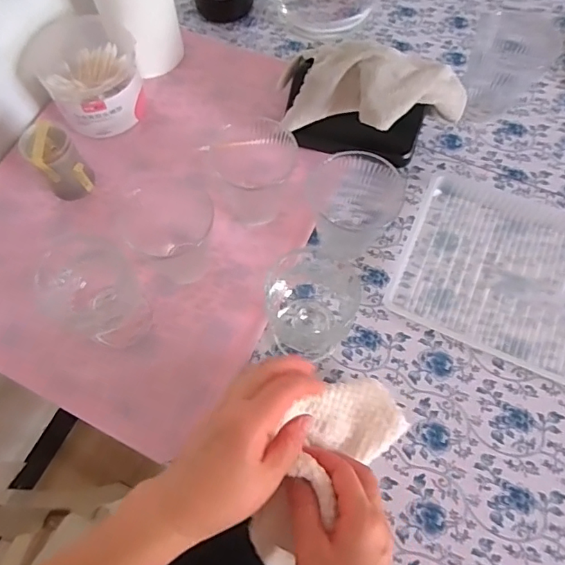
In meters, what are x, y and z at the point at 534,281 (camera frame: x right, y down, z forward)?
(0.231, -0.002, 0.461)

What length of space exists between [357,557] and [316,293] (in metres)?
0.216

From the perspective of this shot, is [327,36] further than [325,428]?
Yes

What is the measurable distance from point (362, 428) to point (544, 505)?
152 millimetres

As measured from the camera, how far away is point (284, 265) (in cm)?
45.9

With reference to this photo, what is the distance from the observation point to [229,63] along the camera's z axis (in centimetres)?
56.9

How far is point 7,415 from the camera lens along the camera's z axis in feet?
2.385

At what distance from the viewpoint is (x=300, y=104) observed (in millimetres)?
469

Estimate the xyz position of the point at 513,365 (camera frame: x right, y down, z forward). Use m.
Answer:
(0.198, 0.071, 0.433)

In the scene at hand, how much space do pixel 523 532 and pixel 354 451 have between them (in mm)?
141

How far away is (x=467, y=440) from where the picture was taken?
410 mm

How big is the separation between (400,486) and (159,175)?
37.4cm

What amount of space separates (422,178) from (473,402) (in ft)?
0.743

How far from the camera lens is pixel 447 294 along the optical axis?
455mm

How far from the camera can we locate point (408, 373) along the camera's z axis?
42.8cm

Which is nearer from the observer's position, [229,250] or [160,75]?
[229,250]

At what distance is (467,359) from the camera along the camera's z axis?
1.426 ft

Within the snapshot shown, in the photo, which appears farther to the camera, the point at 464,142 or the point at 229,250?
the point at 464,142

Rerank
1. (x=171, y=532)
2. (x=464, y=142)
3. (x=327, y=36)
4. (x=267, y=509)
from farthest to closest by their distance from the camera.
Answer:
(x=327, y=36) > (x=464, y=142) > (x=267, y=509) > (x=171, y=532)

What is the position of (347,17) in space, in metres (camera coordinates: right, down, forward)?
(0.079, -0.327, 0.583)

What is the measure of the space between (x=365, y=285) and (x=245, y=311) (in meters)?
0.116

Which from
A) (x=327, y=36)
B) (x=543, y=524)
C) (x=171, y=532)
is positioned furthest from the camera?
(x=327, y=36)

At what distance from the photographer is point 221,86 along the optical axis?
1.829ft
